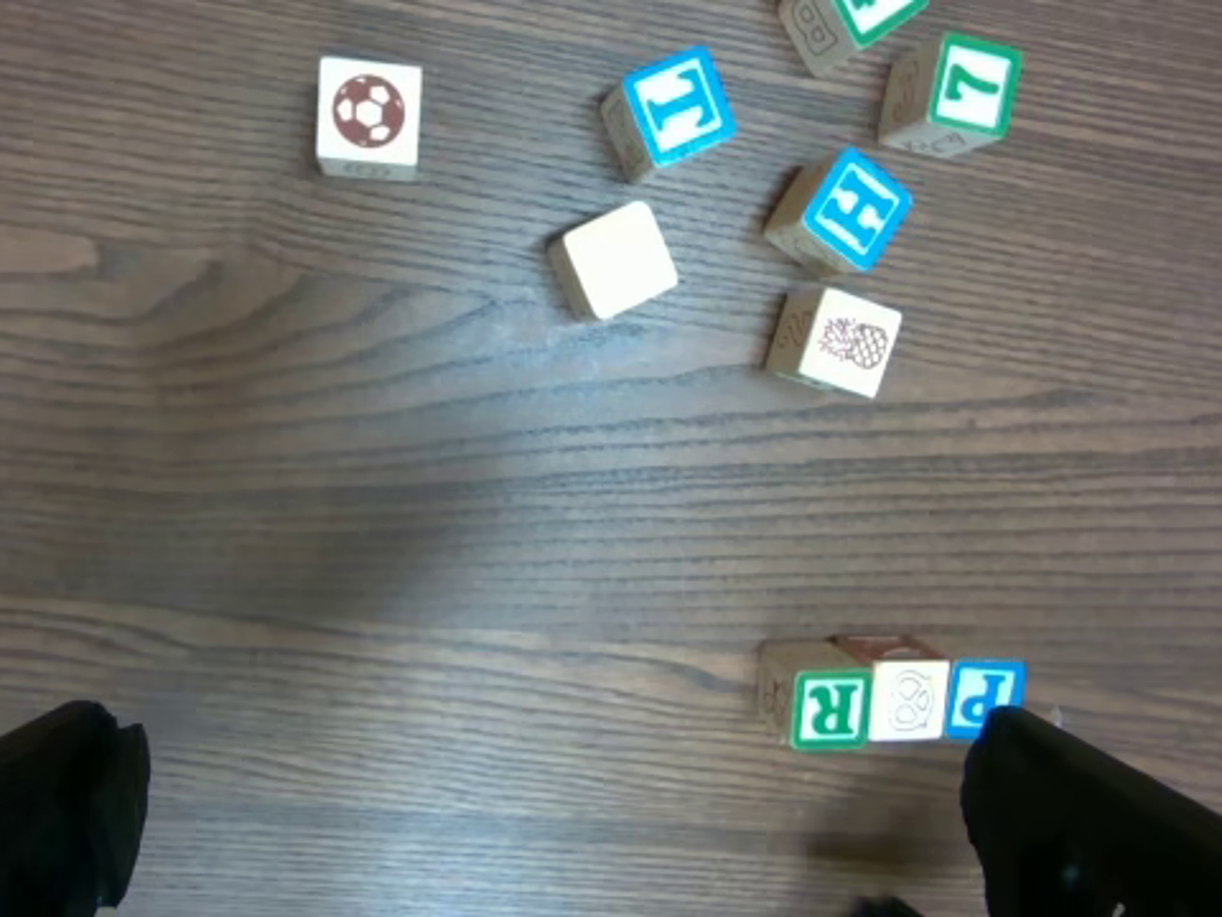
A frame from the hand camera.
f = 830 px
Prompt: How wide should I open the fingers to get around the white cube seen at 365,90 (mm)? Return JSON.
Response: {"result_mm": 30}

Prompt: the plain pale cube seen at 609,255, width
(Unit: mm) Return JSON.
Response: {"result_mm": 33}

Prompt: need distance the patterned cube seen at 665,110 to the plain pale cube seen at 609,255
(Unit: mm) Return JSON.
Response: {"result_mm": 49}

